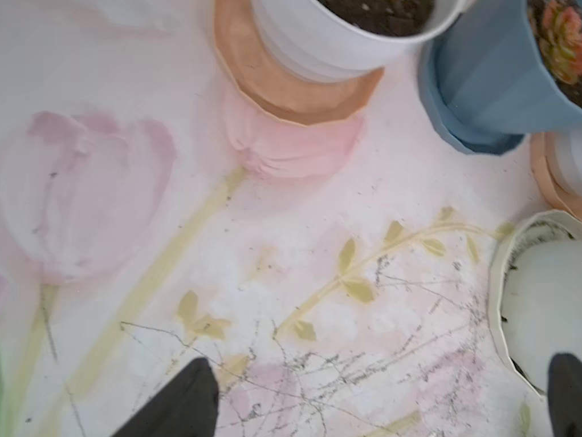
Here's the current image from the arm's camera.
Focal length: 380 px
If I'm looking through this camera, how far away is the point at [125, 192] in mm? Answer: 275 mm
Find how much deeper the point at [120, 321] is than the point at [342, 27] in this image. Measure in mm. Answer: 93 mm
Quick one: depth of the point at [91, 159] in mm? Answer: 271 mm
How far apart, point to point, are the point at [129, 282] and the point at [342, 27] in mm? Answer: 196 mm
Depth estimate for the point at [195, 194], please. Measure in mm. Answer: 284 mm
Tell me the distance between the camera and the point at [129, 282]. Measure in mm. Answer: 276 mm
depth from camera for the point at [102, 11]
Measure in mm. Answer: 272 mm
